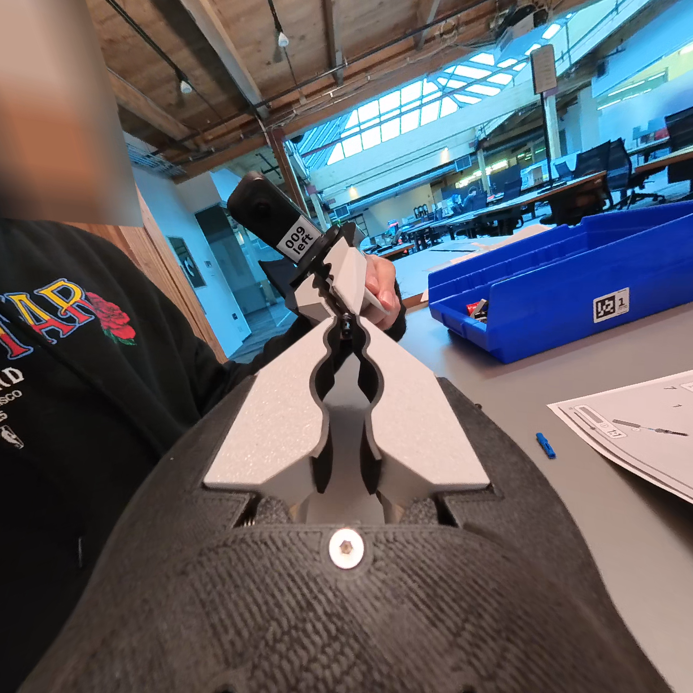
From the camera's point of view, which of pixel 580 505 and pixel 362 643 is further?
pixel 580 505

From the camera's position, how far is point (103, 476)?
0.194 metres

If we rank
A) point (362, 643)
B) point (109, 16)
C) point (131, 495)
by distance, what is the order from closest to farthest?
point (362, 643)
point (131, 495)
point (109, 16)

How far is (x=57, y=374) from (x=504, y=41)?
5.992 m

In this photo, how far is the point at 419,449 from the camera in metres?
0.071

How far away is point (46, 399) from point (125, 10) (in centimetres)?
426.3

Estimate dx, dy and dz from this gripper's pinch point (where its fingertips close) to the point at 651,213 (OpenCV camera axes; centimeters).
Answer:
(40.7, -16.4, 23.6)

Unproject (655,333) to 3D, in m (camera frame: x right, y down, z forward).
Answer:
(0.327, -0.014, 0.307)

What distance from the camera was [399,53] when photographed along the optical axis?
4.275m

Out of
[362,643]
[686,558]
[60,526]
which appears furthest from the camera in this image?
[60,526]

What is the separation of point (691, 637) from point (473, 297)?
450 millimetres

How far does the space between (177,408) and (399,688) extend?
31.8 centimetres

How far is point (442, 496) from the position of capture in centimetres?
6.2

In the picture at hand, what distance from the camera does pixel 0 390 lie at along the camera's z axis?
0.590ft

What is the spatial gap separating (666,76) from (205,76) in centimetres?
675.5

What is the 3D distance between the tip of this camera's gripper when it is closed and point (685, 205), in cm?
48.0

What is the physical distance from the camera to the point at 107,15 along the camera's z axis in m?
2.580

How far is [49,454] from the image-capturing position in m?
0.179

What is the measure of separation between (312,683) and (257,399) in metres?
0.060

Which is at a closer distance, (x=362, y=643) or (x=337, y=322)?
(x=362, y=643)

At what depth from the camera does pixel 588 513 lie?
0.173m

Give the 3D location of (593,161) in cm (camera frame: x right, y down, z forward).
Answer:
(267.1, -200.1, 313.9)

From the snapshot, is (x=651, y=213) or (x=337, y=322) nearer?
(x=337, y=322)

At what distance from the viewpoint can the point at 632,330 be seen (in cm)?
32.5

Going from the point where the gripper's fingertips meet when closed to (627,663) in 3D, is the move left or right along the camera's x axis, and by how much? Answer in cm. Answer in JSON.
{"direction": "right", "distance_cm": 4.0}

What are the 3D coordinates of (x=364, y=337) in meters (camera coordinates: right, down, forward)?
(0.007, -0.004, 0.116)

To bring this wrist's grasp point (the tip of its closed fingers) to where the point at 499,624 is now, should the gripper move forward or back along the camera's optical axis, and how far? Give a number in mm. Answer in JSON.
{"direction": "back", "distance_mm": 111}
